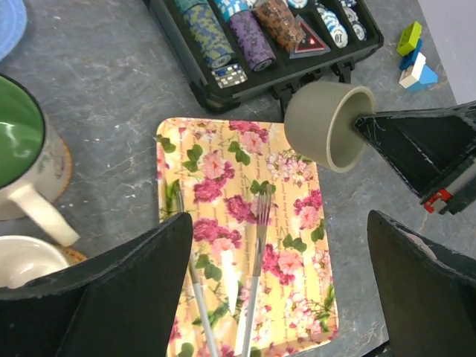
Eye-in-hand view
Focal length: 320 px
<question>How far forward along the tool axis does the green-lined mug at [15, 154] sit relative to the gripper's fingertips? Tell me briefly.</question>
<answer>Around 5.5 inches forward.</answer>
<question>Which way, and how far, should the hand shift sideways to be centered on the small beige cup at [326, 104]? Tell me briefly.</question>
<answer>Roughly 1.3 inches right for the small beige cup at [326, 104].</answer>
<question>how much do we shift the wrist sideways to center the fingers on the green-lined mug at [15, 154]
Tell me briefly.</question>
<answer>That's 10.2 inches left.</answer>
